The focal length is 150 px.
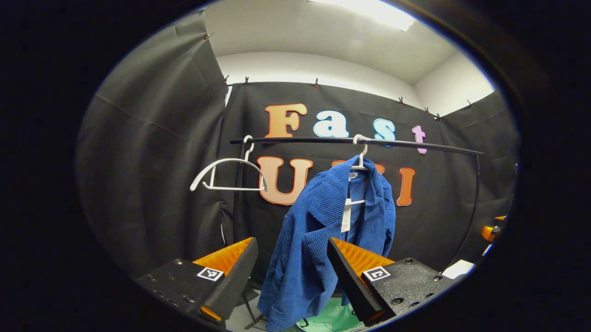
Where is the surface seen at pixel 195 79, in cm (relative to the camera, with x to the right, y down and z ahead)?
(-53.1, -53.2, 51.0)

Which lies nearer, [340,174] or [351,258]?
[351,258]

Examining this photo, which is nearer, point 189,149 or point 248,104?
point 189,149

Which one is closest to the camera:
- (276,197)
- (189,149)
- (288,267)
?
(288,267)

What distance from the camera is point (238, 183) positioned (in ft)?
1.440

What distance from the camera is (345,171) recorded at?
269 millimetres

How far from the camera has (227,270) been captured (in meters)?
0.071

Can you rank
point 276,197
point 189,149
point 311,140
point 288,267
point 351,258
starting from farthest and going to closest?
point 276,197 → point 189,149 → point 311,140 → point 288,267 → point 351,258

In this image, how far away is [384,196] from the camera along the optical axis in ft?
1.237

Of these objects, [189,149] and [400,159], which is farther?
[400,159]

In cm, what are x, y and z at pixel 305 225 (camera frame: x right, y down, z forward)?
(1.7, 11.3, 23.7)

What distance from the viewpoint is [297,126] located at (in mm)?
892

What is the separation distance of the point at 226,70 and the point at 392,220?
5.502ft

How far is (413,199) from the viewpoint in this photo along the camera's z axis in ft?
2.719

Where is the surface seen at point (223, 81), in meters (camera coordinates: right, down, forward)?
(-0.535, -0.729, 0.827)

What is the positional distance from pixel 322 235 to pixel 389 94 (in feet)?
5.067

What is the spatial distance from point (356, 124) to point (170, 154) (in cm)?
108.1

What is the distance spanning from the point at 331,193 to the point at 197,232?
2.549 feet

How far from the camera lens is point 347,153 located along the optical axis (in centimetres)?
85.8

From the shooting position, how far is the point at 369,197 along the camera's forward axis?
34.4 centimetres

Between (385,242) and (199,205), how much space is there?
2.871 ft

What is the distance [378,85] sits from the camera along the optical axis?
3.521ft

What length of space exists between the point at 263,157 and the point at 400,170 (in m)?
0.922
